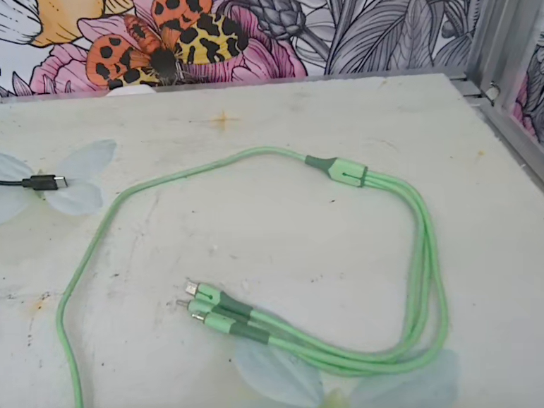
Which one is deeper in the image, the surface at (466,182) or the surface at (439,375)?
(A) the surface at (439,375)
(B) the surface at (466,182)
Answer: B
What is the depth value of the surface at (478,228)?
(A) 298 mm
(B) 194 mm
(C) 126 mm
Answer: A
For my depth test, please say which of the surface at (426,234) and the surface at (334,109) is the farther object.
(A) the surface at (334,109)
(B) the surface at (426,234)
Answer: A
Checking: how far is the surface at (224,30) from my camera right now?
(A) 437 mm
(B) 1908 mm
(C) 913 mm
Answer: A
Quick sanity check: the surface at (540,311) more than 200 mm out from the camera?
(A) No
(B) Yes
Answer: B
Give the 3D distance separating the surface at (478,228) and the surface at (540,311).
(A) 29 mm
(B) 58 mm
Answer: B
